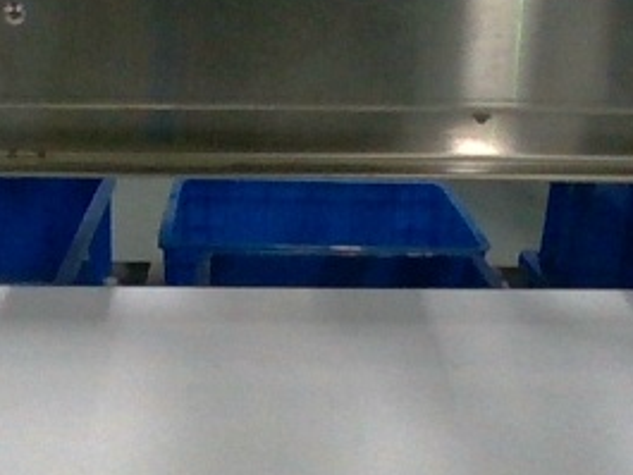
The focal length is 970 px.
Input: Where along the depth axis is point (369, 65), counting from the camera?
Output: 44.5 cm
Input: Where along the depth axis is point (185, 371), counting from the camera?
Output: 45.4 cm
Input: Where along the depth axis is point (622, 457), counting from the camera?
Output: 41.7 cm
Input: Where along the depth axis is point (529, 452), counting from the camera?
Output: 41.6 cm
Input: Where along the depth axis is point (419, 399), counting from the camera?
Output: 44.4 cm
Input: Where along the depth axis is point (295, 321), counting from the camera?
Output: 49.7 cm
